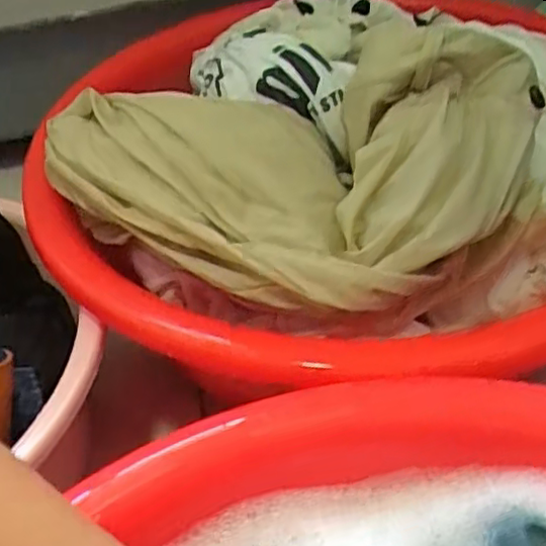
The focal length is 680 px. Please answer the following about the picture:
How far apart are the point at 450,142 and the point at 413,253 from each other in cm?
7.7

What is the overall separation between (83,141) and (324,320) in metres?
0.21

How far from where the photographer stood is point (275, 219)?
1.319ft

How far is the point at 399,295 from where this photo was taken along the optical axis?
39.9cm

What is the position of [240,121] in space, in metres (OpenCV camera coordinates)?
(-0.022, -0.100, 0.448)

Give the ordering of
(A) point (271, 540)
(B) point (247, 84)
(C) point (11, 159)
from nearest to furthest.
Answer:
(A) point (271, 540), (B) point (247, 84), (C) point (11, 159)

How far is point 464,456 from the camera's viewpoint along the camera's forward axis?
348 millimetres

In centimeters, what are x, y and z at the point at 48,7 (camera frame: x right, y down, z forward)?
(-22.8, -26.9, 68.1)

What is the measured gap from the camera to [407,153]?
404mm

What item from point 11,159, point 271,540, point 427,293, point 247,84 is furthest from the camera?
point 11,159

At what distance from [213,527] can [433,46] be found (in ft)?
1.02

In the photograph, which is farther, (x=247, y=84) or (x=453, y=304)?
(x=247, y=84)

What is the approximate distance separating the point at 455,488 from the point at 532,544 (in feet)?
0.14

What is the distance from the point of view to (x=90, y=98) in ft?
1.66

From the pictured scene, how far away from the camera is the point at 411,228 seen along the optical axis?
39.3 centimetres

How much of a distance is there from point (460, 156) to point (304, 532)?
23.4 cm

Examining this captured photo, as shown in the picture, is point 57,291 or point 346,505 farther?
point 57,291

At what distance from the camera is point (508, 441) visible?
0.34 meters

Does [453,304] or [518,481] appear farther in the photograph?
[453,304]

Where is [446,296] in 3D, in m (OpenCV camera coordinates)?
(0.109, 0.015, 0.426)

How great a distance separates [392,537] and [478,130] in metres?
0.25

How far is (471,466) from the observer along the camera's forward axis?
34.7cm

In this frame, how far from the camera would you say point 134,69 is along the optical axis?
0.64m
